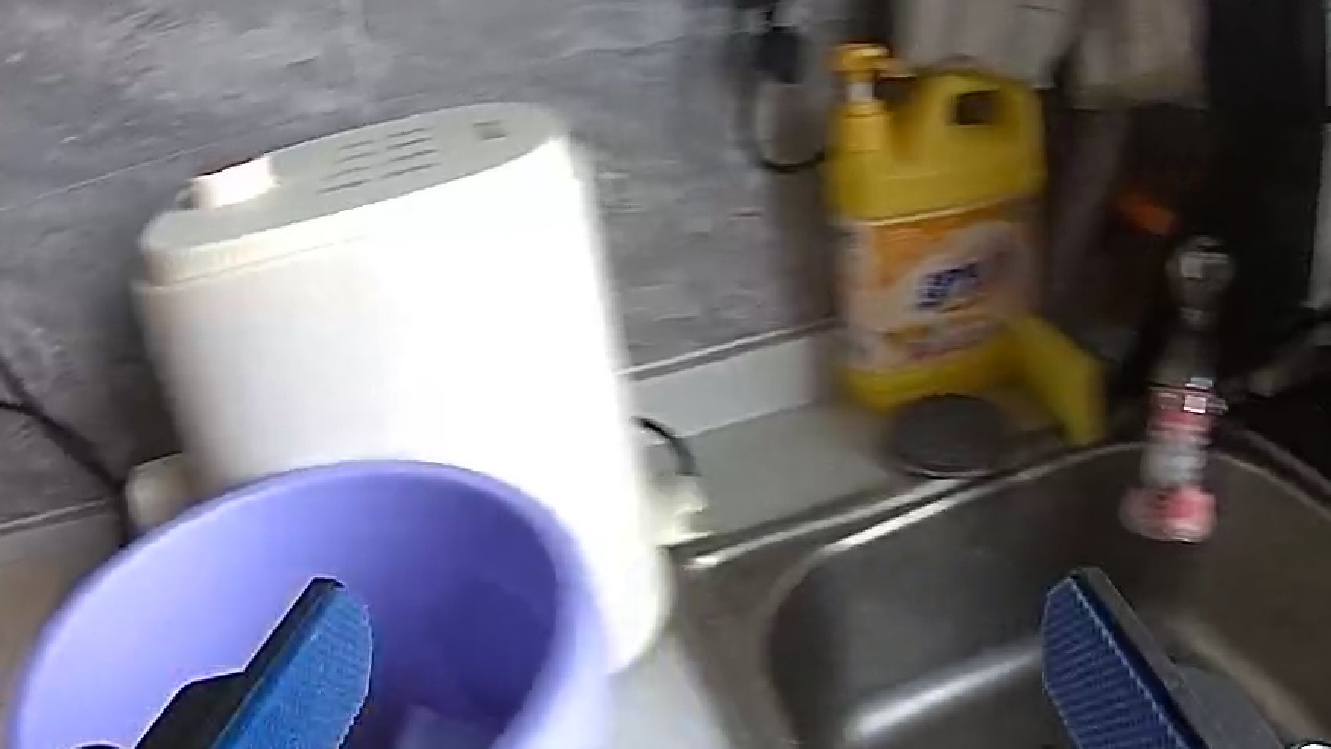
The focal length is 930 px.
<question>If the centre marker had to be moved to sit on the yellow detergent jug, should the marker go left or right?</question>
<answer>right</answer>
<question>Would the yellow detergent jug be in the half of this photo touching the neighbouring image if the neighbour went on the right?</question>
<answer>yes</answer>
